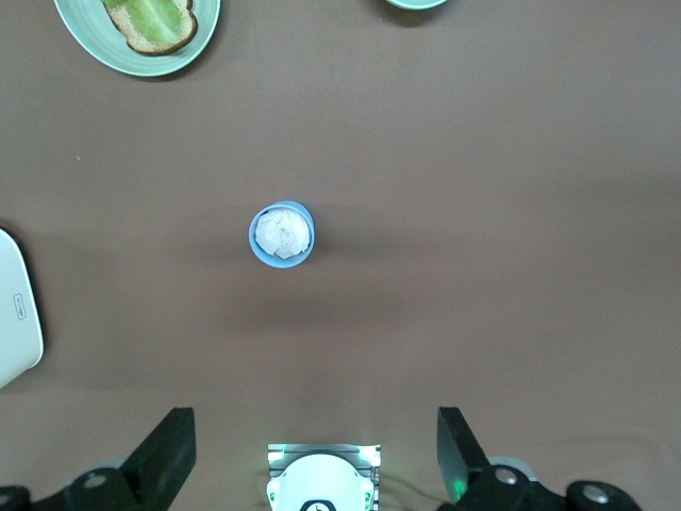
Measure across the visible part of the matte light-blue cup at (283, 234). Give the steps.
Physical size ≈ 8.1 cm
Edge pixels: (249, 234), (314, 234)
Apparent size = 314 - 249 = 65 px
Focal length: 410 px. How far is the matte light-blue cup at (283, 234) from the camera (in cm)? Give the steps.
Depth = focal length * physical size / apparent size = 410 * 8.1 / 65 = 51.1 cm
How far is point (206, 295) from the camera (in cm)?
63.0
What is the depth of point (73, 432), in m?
0.698
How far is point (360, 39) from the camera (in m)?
0.531
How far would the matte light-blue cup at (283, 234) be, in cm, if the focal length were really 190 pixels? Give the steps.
Depth = focal length * physical size / apparent size = 190 * 8.1 / 65 = 23.7 cm
